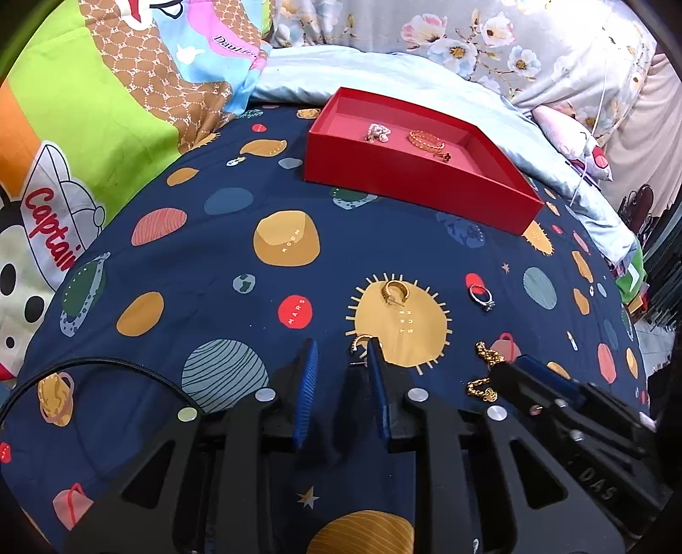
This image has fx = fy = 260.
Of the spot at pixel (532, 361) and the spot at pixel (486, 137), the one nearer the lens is the spot at pixel (532, 361).
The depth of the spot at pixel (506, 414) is 6.1 cm.
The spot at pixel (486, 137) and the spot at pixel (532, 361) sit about 34.2 cm from each other.
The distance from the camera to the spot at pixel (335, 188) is 22.4 cm.
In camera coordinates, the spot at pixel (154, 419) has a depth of 9.1 cm.
